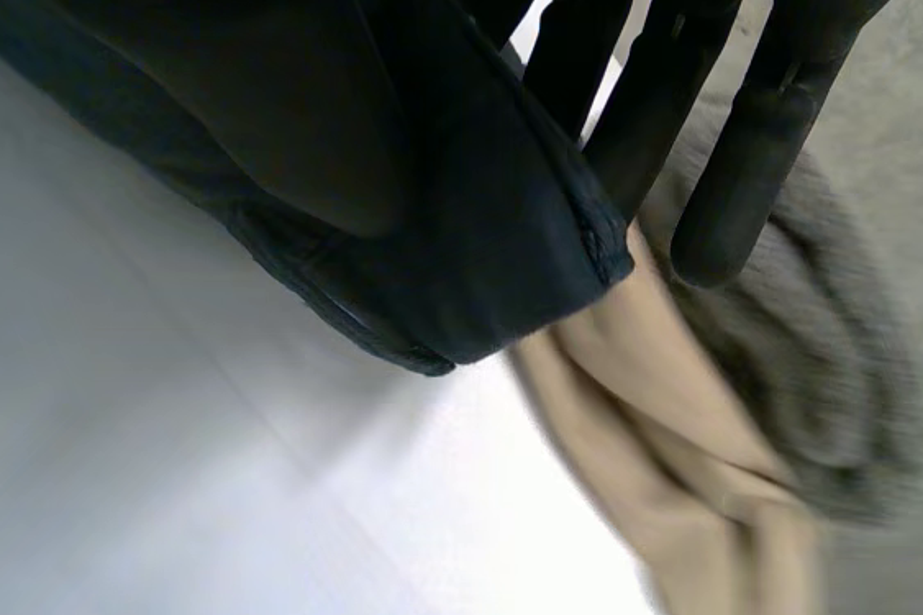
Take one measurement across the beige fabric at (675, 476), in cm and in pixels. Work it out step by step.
True span ≈ 6.8 cm
Endpoints: (608, 519), (754, 427)
Span in pixels = sqrt((754 - 608)^2 + (519 - 427)^2) = 173 px
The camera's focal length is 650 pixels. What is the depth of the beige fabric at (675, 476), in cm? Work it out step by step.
Depth = focal length * true span / span in pixels = 650 * 6.8 / 173 = 25.5 cm
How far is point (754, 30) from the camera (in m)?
0.58
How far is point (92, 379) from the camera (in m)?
0.14
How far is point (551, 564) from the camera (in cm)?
22.4
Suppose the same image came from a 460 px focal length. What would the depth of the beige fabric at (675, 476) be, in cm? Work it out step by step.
Depth = focal length * true span / span in pixels = 460 * 6.8 / 173 = 18.1 cm
